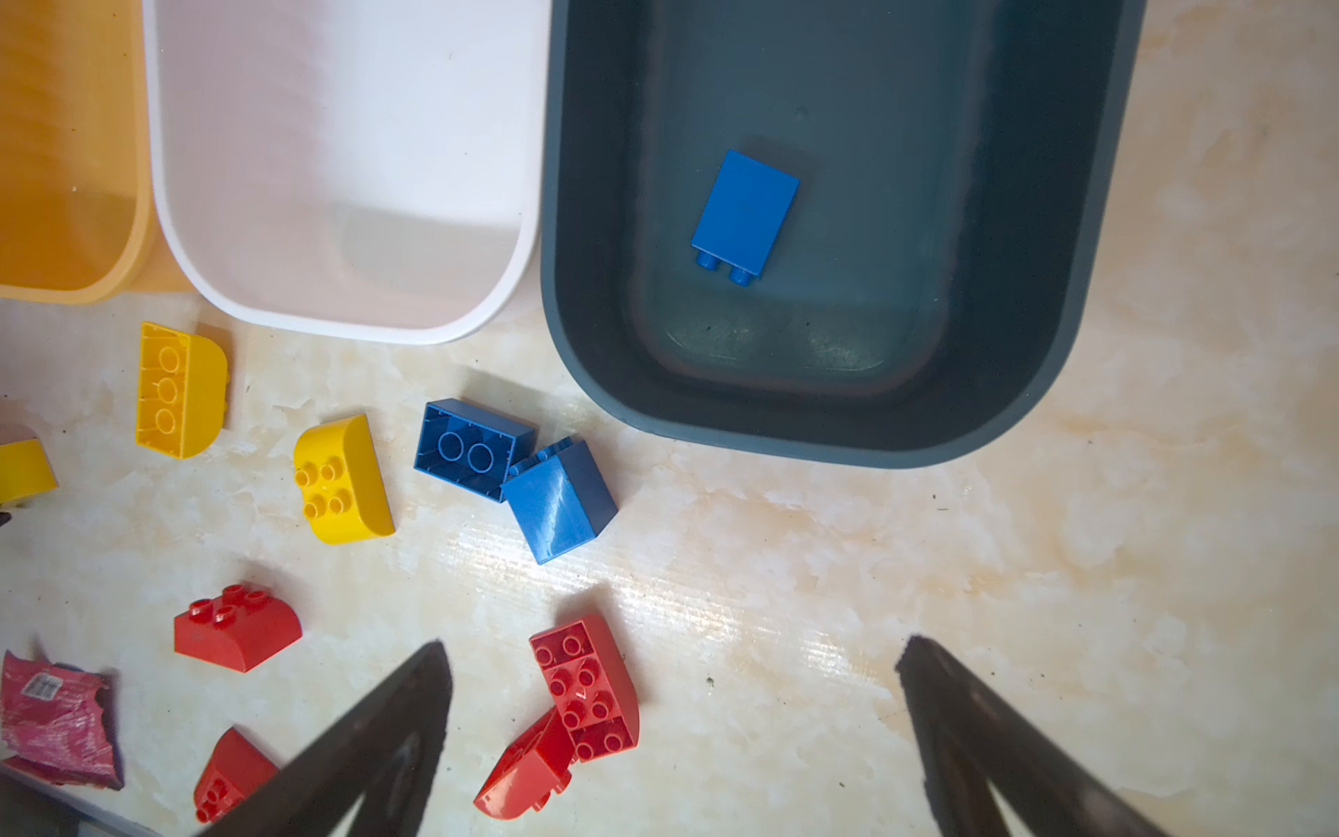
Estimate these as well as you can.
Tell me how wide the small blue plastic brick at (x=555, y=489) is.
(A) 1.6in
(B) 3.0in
A
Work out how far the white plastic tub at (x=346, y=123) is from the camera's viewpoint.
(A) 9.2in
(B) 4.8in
A
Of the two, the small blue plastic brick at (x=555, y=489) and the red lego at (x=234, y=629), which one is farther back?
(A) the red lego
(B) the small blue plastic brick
A
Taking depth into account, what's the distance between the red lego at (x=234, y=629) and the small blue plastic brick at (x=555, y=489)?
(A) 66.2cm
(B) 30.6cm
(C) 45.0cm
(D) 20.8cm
D
